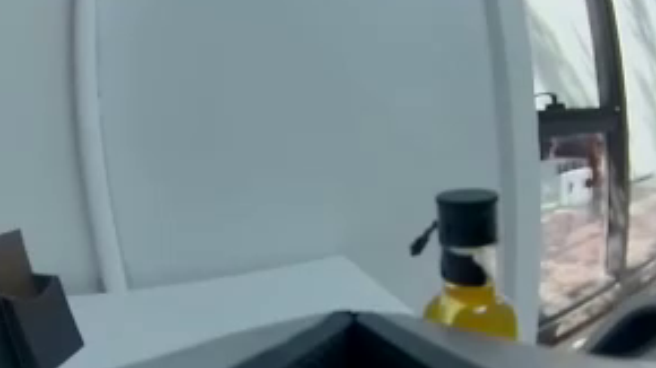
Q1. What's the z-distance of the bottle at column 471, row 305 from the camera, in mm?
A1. 159 mm

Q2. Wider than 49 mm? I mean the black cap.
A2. no

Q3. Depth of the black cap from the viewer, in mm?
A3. 156 mm

